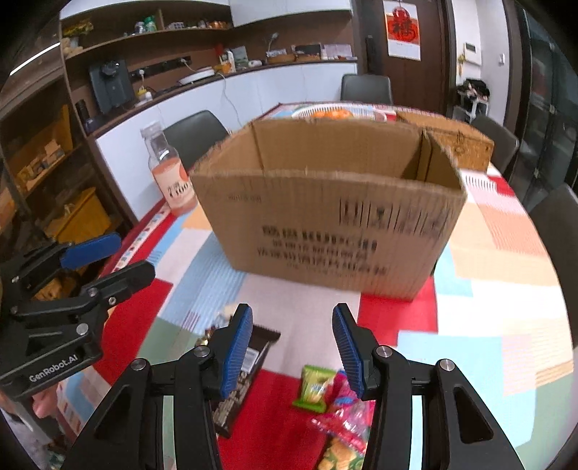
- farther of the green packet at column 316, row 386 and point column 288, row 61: Point column 288, row 61.
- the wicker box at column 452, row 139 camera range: 375 millimetres.
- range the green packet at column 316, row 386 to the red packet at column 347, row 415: 45 millimetres.
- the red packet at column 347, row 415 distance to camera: 139 millimetres.
